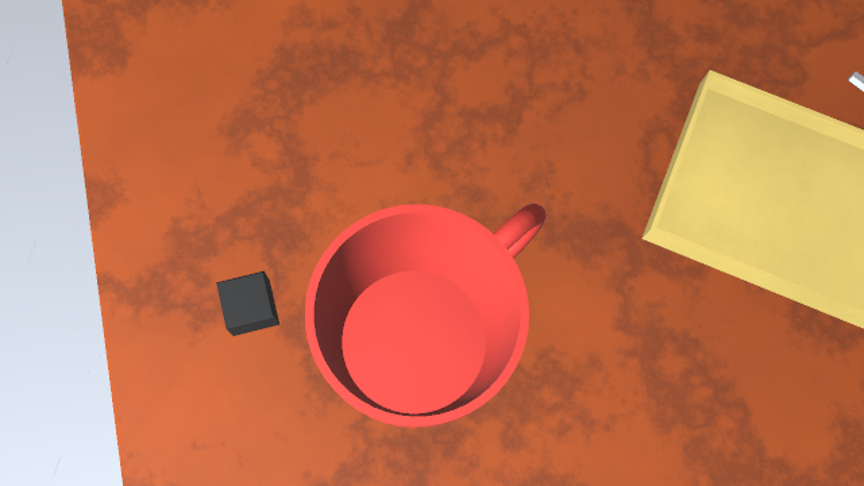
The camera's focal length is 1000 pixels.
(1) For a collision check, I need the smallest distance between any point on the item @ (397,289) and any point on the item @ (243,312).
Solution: 25 millimetres
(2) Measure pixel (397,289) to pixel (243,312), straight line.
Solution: 76 millimetres
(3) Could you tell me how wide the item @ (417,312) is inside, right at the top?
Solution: 84 millimetres
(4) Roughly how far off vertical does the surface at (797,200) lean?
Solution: 90°
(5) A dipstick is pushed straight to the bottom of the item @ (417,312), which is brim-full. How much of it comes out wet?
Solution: 80 millimetres
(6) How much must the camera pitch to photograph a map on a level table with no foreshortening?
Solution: 14°
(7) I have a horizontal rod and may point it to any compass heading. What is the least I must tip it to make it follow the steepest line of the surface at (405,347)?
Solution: 0°
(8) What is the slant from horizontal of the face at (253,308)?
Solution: 0°
